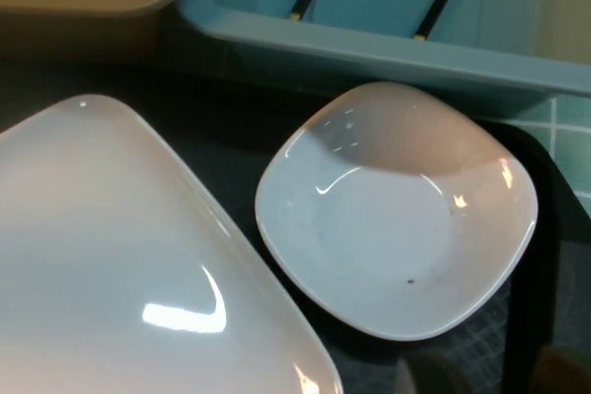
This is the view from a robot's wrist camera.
Ignore everything else; how wide is the plate at (398,195)?
(A) 0.125 m (B) 0.075 m (C) 0.208 m
A
